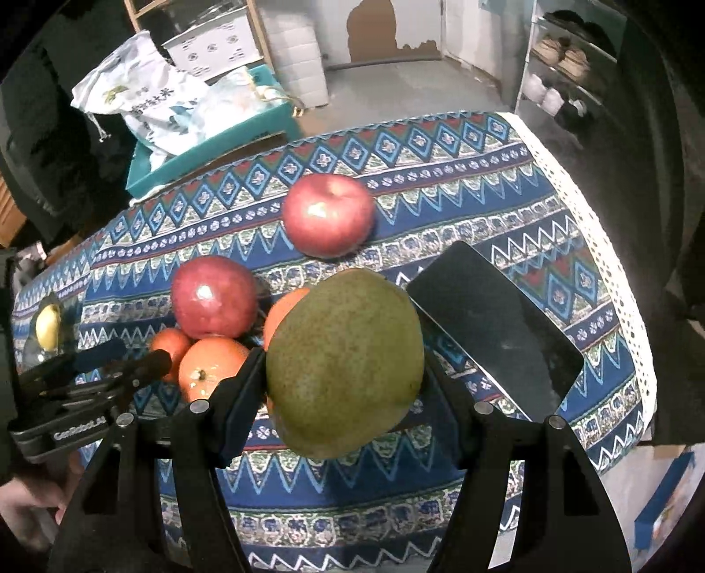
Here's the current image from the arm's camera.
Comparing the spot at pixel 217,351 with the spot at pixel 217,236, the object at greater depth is the spot at pixel 217,236.
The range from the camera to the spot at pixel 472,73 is 103.4 cm.
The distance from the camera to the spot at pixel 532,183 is 22.1 cm.
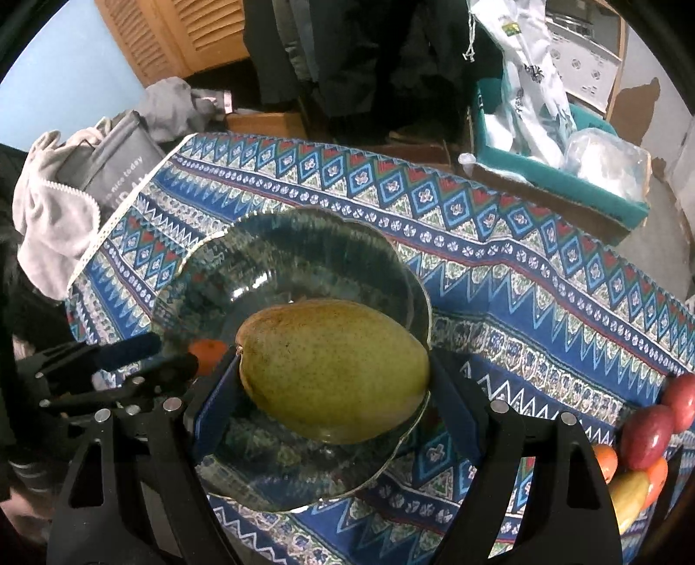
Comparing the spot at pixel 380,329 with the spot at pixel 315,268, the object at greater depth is the spot at pixel 315,268.
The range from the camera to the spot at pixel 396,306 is 19.4 cm.
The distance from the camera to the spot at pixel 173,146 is 62.5 cm.
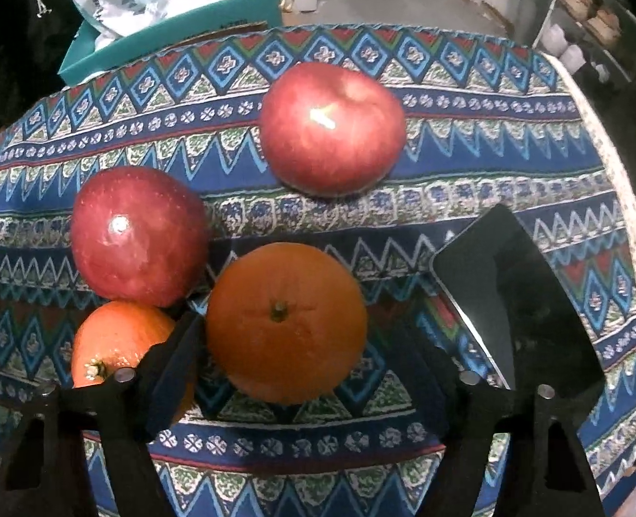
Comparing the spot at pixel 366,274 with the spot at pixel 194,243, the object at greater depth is the spot at pixel 366,274.
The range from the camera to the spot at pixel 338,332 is 9.3 cm.
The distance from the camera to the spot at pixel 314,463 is 11.9 cm.
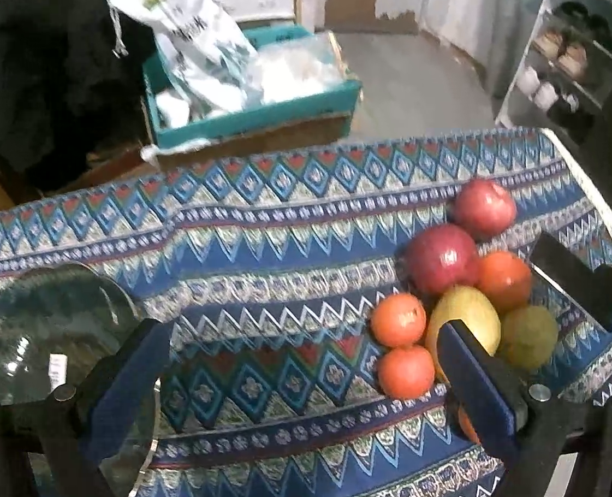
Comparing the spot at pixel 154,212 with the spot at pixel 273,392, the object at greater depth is the spot at pixel 154,212.
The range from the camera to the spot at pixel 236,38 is 53.5 cm.
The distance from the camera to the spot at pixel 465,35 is 132.3 cm.
